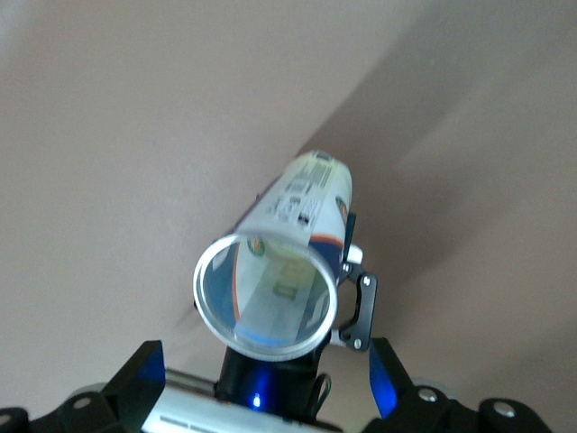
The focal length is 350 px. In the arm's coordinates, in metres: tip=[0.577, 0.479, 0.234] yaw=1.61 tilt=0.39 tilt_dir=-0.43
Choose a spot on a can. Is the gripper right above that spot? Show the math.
Can: at (259, 307)
Where the gripper would land: (317, 179)
Gap right in the image ~ -0.017 m
Gap up in the image ~ -0.016 m
Image right, in the arm's axes = (cos(yaw), sin(yaw)) = (cos(1.61), sin(1.61)) = (-0.039, 0.999)
Image up, in the arm's axes = (-sin(yaw), cos(yaw)) = (-0.999, -0.039)
Move = gap right * image right + gap up * image up = -0.017 * (-0.039, 0.999) + (-0.016) * (-0.999, -0.039) = (0.017, -0.016) m
Goal = tip + move = (0.577, 0.479) + (0.017, -0.016) = (0.594, 0.463) m
Distance to move = sqrt(0.017**2 + (-0.016)**2) = 0.023 m
Lined up (within 0.02 m)? 0.023 >= 0.02, so no
